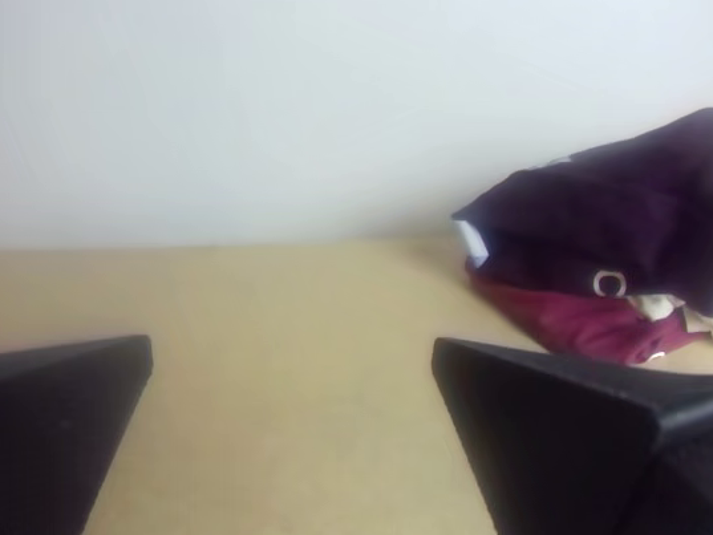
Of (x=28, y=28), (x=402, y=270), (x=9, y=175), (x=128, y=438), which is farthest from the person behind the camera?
(x=9, y=175)

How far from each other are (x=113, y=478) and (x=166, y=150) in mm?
606

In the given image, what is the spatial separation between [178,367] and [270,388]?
0.092m

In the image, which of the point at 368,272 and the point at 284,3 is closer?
the point at 368,272

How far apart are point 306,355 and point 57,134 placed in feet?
2.422

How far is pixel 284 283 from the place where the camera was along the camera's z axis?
494 mm

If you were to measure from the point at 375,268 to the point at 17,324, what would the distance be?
44.2 centimetres

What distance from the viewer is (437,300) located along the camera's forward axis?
0.426 metres

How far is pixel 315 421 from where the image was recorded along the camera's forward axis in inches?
11.56

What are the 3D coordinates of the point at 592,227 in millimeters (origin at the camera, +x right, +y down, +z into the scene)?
(186, -28, 323)

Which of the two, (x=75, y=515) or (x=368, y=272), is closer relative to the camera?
(x=75, y=515)

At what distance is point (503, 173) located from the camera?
25.22 inches

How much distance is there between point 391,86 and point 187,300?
1.319 ft

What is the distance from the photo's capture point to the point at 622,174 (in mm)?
315

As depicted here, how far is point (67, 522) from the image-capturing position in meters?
0.062

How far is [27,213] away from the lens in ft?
2.751

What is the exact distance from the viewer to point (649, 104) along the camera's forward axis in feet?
1.805

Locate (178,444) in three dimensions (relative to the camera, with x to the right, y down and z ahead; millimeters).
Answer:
(-117, 123, 277)

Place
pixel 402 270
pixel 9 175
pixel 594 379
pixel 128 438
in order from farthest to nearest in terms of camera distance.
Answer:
pixel 9 175 > pixel 402 270 > pixel 128 438 > pixel 594 379

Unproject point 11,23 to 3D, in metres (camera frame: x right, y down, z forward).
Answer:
(-0.702, -0.502, 0.638)

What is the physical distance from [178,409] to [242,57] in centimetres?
53.3

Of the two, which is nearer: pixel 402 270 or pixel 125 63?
pixel 402 270

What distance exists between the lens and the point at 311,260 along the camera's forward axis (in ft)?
1.795
